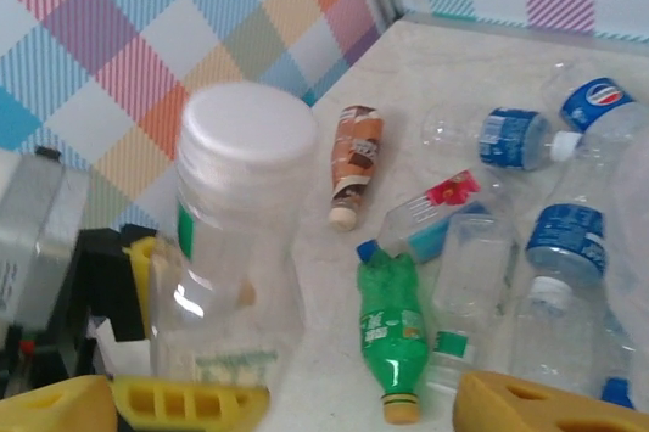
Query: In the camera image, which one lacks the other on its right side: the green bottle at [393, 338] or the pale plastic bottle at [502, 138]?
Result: the pale plastic bottle
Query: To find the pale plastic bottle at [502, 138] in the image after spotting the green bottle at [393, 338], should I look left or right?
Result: right
